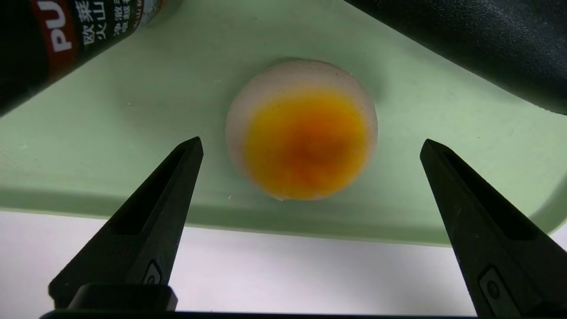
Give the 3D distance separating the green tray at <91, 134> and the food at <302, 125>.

11.0 centimetres

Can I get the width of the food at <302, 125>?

6.7 centimetres

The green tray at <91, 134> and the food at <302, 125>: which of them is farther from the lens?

the green tray

